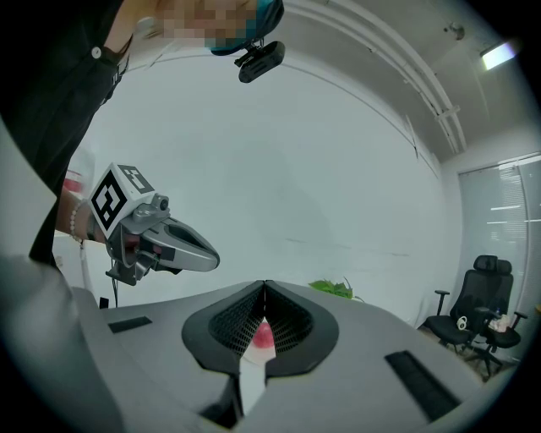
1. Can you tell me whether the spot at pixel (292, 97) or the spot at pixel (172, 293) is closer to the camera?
The spot at pixel (172, 293)
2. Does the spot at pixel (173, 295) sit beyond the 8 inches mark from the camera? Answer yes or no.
Yes
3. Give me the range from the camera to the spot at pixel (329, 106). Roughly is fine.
23 inches
